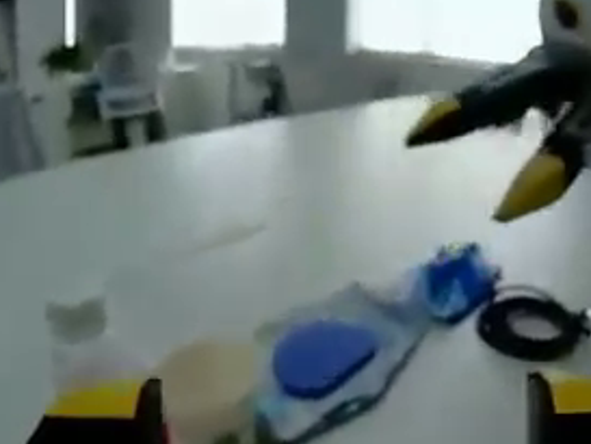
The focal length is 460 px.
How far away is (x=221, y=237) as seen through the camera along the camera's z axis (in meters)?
0.672

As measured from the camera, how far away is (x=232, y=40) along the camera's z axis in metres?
3.720

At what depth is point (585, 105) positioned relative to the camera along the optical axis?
0.793ft

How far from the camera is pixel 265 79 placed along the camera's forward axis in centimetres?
308.5

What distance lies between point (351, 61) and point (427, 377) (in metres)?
2.832

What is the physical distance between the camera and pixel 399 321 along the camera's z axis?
44.9 cm

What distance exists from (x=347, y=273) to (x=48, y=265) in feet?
1.351

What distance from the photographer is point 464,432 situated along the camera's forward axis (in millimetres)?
326

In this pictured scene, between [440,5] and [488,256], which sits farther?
[440,5]

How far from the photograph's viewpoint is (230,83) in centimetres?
333.1

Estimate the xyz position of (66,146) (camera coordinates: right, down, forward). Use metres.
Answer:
(-1.626, -0.501, 2.923)

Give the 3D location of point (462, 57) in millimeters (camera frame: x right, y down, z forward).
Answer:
(956, -943, 2406)

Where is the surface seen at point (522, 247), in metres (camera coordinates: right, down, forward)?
(0.329, 0.042, 0.612)

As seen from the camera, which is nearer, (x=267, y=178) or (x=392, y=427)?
(x=392, y=427)

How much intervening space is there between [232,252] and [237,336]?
0.190 m

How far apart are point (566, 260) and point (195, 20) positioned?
4.156 meters

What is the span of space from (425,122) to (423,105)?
158.8 cm

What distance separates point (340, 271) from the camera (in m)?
0.576

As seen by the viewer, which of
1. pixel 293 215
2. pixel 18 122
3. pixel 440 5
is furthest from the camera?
pixel 440 5

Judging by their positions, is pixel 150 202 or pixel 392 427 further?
pixel 150 202

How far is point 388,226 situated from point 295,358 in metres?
0.348

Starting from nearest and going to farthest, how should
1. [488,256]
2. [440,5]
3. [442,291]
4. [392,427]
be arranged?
[392,427], [442,291], [488,256], [440,5]

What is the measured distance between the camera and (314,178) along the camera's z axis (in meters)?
0.911
